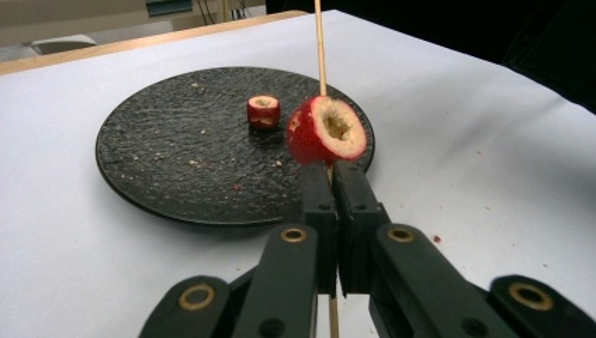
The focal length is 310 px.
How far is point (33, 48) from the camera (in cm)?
123.7
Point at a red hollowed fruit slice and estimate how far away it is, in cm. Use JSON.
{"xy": [263, 109], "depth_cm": 25.1}
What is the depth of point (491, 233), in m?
0.206
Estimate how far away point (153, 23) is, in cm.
139.7
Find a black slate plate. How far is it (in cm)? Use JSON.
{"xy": [207, 172], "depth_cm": 21.3}
